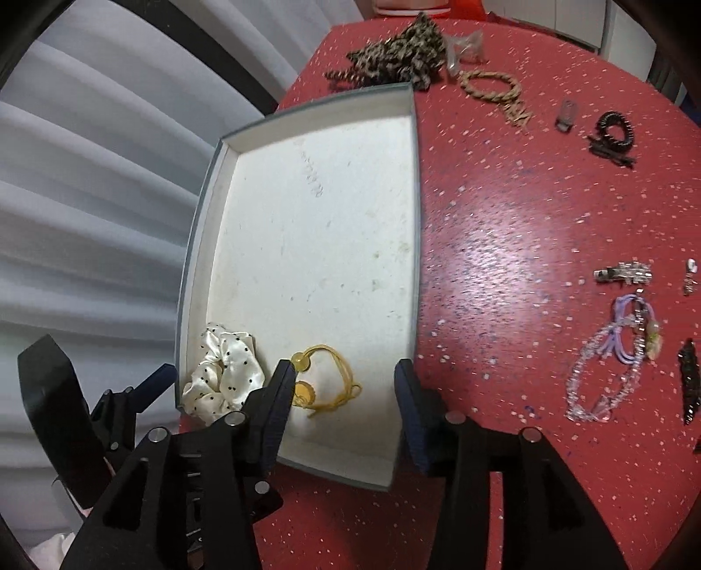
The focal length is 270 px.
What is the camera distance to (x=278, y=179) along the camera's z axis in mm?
229

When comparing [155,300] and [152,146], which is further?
[155,300]

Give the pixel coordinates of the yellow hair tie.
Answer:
[324, 386]

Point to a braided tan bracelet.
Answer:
[495,92]

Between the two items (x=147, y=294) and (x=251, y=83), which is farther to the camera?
(x=251, y=83)

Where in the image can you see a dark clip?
(688, 382)

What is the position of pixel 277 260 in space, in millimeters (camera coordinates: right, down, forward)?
(-53, -30, 214)

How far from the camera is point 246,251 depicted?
23.0cm

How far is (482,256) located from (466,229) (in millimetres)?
22

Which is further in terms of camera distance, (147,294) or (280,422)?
(147,294)

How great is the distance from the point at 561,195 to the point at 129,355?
0.649m

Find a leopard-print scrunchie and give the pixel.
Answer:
(403,53)

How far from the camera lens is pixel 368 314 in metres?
0.179

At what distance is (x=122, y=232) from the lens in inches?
10.91

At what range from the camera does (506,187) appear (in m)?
0.157

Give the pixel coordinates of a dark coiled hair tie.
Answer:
[614,132]

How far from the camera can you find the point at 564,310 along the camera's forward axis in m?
0.133

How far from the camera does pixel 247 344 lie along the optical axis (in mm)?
206

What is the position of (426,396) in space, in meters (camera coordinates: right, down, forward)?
(0.031, 0.036, 0.092)

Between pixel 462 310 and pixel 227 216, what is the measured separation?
0.762 ft

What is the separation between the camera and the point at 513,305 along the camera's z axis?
148 millimetres

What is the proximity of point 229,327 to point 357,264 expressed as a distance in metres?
0.127

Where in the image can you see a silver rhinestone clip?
[624,272]
